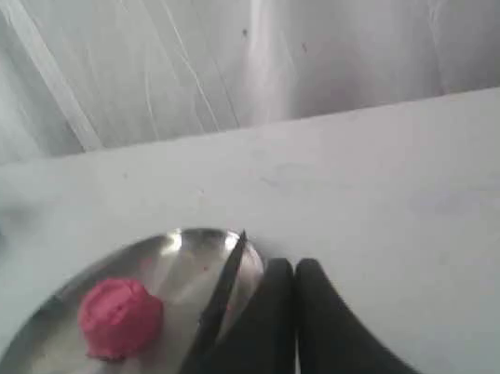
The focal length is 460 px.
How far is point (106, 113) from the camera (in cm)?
100.6
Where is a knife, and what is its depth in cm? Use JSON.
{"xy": [222, 291], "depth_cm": 46.0}
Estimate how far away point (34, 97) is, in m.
1.04
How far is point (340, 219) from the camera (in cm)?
51.4
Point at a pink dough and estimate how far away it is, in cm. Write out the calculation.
Location: (119, 317)
Endpoints: (120, 277), (120, 360)
Size in pixels = 360 - 277 = 83 px
Real size: about 7.9 cm
Depth = focal length * real size / size in pixels = 460 * 7.9 / 83 = 43.8 cm
